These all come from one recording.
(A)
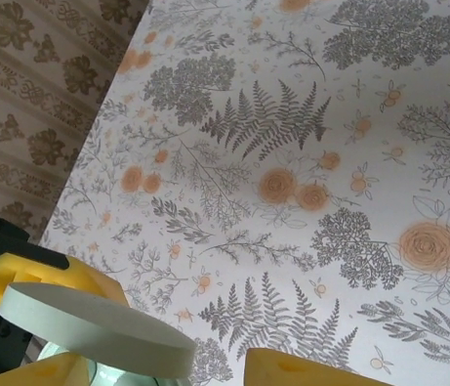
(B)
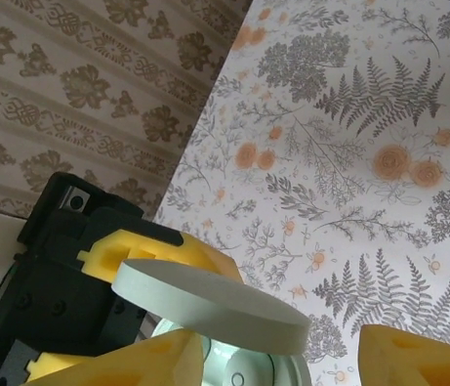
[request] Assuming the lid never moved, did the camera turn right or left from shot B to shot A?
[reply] Right
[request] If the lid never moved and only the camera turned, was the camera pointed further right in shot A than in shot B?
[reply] Yes
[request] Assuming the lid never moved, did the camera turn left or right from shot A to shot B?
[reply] Left
